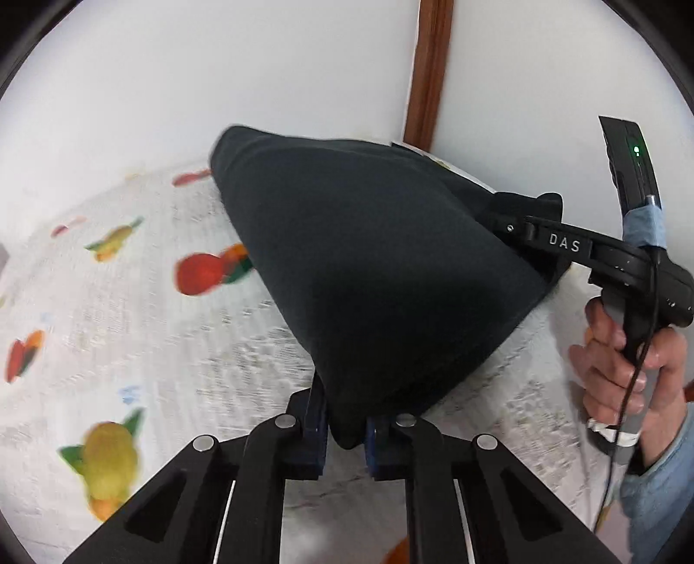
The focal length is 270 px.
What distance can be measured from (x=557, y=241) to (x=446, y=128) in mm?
521

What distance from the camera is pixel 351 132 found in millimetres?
490

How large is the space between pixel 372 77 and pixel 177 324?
57.1cm

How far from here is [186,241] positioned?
19.2cm

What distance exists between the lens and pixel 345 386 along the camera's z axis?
3.69 inches

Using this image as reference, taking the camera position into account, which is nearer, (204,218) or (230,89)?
(204,218)

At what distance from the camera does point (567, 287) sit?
20.5 cm

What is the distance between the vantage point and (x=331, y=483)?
0.092 meters

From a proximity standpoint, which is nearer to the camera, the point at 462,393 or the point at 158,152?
the point at 462,393

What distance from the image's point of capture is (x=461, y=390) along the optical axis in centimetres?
12.8

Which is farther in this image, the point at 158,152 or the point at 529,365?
the point at 158,152

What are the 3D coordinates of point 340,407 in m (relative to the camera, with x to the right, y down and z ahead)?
(-0.001, 0.039, 0.093)

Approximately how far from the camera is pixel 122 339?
0.124 m

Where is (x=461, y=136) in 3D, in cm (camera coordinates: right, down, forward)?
(26.6, -37.1, 46.9)

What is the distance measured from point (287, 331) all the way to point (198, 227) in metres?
0.144

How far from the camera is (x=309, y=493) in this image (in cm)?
8.8

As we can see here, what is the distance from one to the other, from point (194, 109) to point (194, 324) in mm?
407
